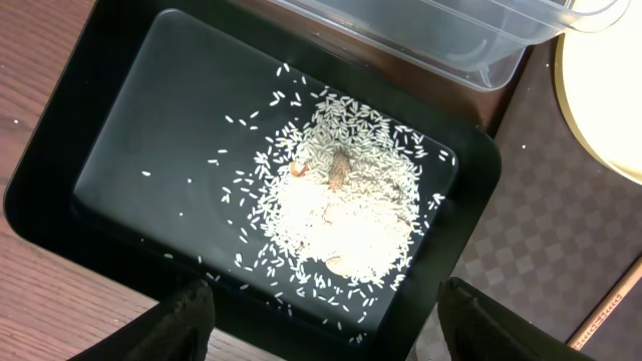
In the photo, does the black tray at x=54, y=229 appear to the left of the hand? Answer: yes
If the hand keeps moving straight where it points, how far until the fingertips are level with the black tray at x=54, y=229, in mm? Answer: 110 millimeters
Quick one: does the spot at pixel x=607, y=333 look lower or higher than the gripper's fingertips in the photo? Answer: lower
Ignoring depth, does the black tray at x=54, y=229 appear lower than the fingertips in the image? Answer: no
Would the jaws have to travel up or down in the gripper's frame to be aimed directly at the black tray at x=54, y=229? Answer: down
